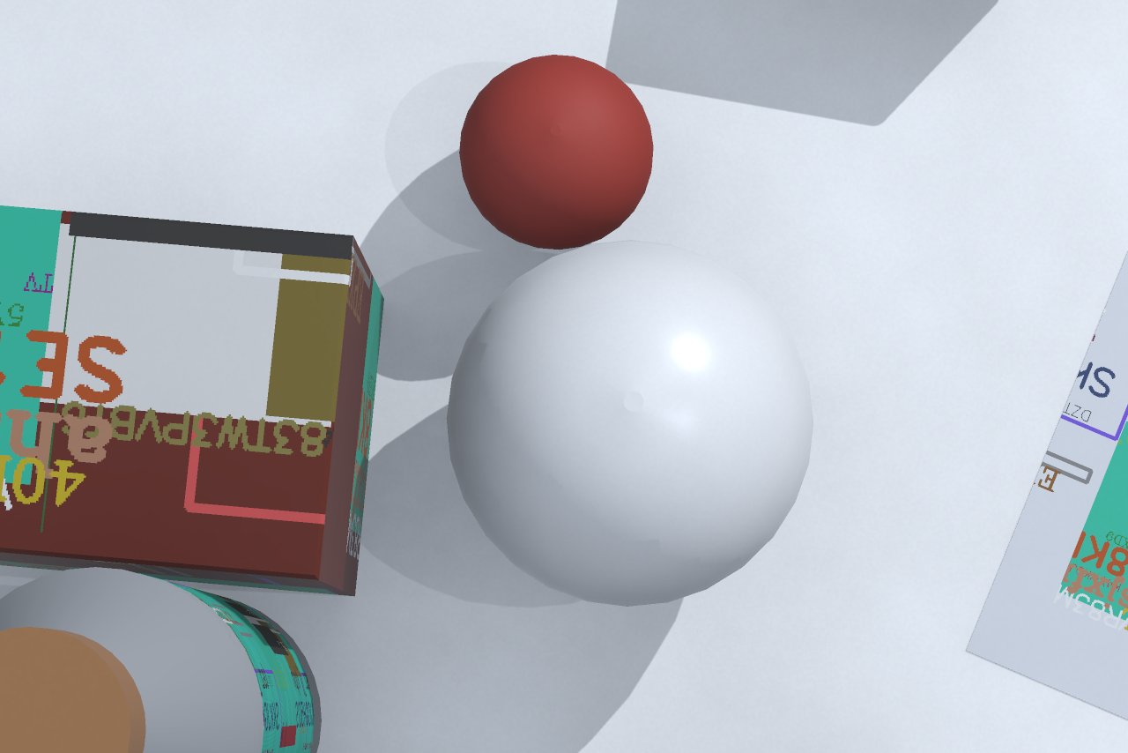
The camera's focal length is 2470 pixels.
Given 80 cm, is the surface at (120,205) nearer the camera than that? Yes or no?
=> yes
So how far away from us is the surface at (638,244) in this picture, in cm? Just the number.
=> 47.4
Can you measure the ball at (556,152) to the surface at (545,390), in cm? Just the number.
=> 5.8
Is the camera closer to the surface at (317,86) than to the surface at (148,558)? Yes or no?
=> no
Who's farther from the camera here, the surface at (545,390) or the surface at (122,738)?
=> surface at (545,390)
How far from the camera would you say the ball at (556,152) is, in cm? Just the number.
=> 48.7
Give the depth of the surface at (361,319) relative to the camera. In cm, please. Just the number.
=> 47.9
